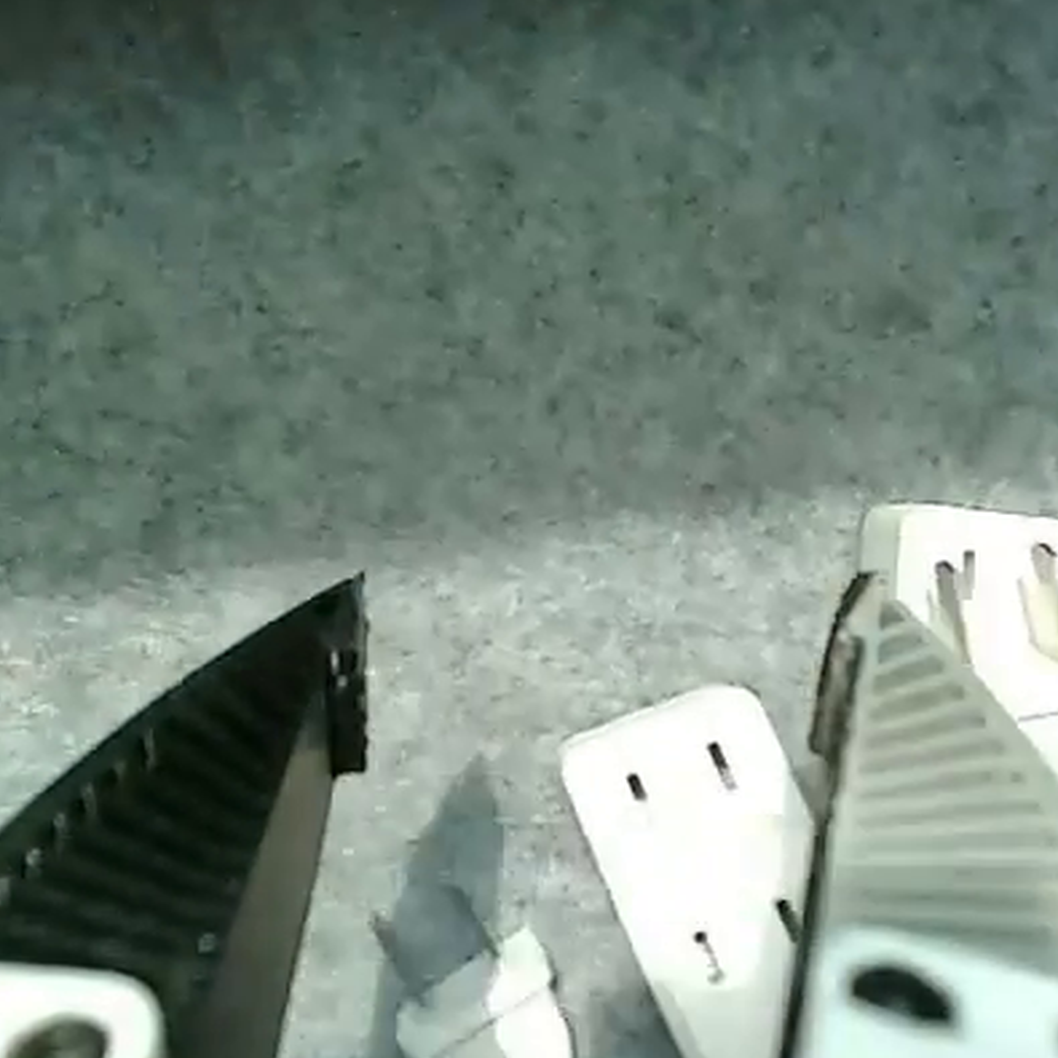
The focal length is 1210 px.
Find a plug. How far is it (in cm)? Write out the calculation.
Position in the image: (483, 997)
Endpoints: (396, 1014), (553, 980)
Size in pixels = √((553 - 396)² + (1014 - 980)²) = 161 px
True size ≈ 2.3 cm
Distance from the camera = focal length · true size / size in pixels = 1210 · 2.3 / 161 = 17.3 cm
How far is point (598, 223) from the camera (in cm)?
17.9
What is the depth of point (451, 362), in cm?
17.9
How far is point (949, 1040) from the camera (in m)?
0.07
